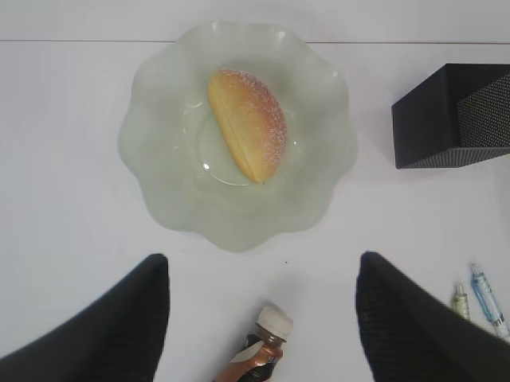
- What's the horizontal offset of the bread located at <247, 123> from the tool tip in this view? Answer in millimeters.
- Left: 11 millimeters.
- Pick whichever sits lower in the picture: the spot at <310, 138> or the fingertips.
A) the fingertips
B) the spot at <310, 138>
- A)
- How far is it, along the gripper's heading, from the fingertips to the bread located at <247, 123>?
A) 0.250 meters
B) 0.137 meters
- A)
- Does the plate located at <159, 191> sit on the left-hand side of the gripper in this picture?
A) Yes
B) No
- A)
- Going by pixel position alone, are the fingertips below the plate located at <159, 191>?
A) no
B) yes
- B)
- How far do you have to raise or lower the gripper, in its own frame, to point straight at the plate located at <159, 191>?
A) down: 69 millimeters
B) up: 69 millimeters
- A)
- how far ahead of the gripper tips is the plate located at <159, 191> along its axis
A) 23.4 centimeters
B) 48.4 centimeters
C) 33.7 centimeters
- A)
